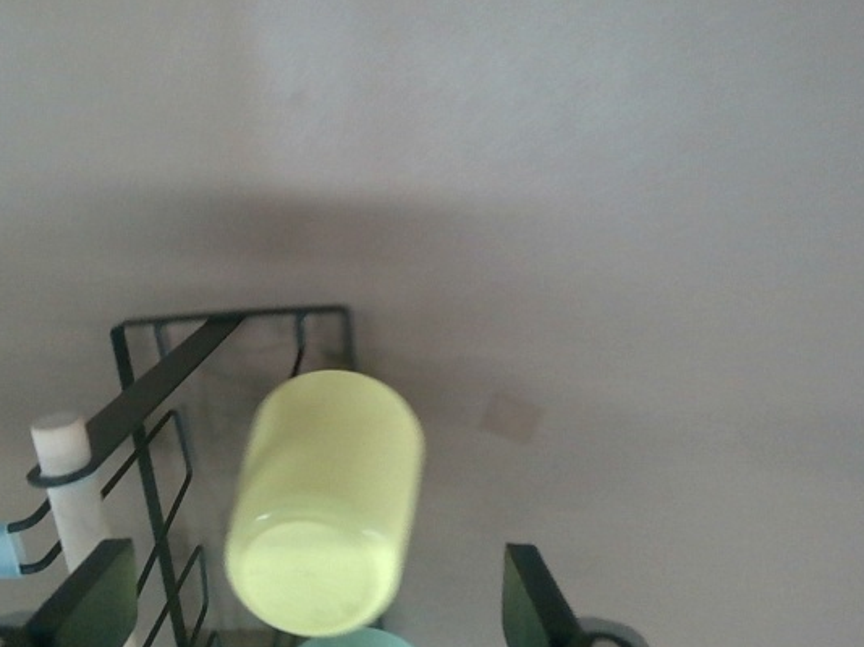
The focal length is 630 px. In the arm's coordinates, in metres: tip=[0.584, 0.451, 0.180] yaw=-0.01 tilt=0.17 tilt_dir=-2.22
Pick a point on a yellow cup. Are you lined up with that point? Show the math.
Yellow cup: at (326, 497)
Where the gripper would land: (353, 446)
Error right in the picture: about -0.007 m
Error up in the picture: about -0.008 m
Picture right, in the arm's axes = (cos(yaw), sin(yaw)) = (cos(-0.01), sin(-0.01)) = (1.000, -0.010)
Picture up, in the arm's axes = (-sin(yaw), cos(yaw)) = (0.010, 1.000)
Move = error right * picture right + error up * picture up = -0.007 * (1.000, -0.010) + (-0.008) * (0.010, 1.000) = (-0.007, -0.008) m
New position = tip + move = (0.584, 0.451) + (-0.007, -0.008) = (0.577, 0.443) m
Distance to move = sqrt((-0.007)^2 + (-0.008)^2) = 0.011 m
Lined up (within 0.02 m)? 0.011 < 0.02, so yes
